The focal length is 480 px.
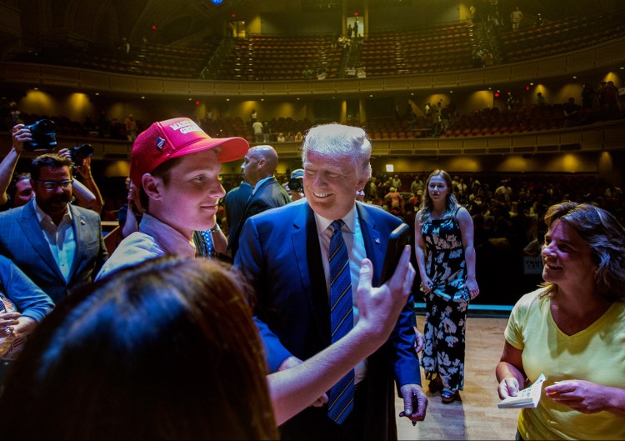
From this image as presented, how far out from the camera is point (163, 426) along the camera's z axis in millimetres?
505

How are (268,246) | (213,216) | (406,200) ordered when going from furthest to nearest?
1. (406,200)
2. (268,246)
3. (213,216)

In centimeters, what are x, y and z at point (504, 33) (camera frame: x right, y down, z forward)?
(823, -800, 2038)

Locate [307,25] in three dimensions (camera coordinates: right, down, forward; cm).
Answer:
(-25, -1048, 2555)

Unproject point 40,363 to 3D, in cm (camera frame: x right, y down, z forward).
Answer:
(-30, 16, 53)

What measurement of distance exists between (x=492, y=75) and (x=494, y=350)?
16085mm

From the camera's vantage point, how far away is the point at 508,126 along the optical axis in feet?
58.4

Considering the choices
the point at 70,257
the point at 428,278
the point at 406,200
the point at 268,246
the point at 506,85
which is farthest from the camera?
the point at 506,85

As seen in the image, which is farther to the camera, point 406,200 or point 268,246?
point 406,200

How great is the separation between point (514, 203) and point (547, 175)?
7.17 meters

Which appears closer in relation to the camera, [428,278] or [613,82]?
[428,278]

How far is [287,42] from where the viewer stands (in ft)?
78.5

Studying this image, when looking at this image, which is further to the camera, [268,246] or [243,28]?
[243,28]

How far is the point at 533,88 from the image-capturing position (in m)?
19.2

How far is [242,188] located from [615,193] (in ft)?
35.6

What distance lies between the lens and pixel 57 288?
266 centimetres

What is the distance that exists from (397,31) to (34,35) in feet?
53.9

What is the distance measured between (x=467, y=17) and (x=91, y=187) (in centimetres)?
2371

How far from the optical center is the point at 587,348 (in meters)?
1.75

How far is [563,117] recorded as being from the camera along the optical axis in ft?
52.7

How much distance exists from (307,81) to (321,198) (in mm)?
19426

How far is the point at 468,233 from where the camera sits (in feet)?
12.7

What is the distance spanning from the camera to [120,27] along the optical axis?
21016 millimetres
